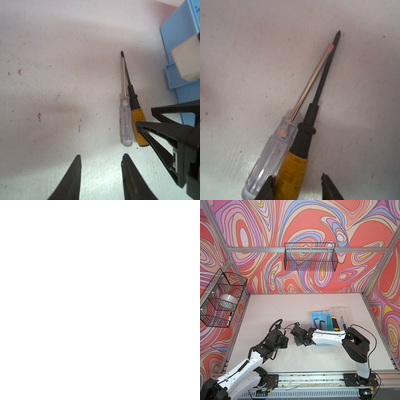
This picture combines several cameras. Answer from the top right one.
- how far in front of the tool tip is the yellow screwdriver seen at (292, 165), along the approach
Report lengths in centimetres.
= 0.6
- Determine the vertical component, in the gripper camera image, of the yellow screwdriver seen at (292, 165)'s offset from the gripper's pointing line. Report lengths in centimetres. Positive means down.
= -0.9
